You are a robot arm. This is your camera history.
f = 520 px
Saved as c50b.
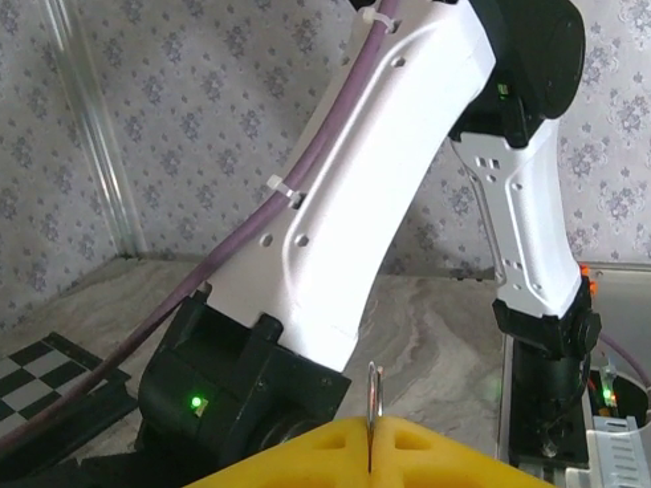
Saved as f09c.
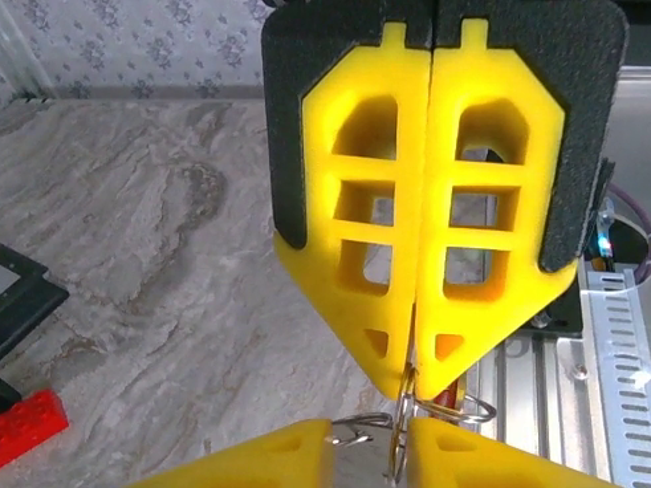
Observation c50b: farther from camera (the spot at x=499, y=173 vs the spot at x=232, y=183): the spot at x=232, y=183
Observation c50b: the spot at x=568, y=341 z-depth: 45.3 cm
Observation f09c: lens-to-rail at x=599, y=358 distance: 39.1 cm
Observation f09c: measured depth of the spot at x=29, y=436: 41.4 cm
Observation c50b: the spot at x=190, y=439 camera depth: 21.0 cm
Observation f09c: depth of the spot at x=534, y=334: 41.0 cm
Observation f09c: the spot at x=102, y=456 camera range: 40.5 cm
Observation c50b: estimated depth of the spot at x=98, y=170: 98.7 cm
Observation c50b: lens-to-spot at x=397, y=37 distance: 24.0 cm
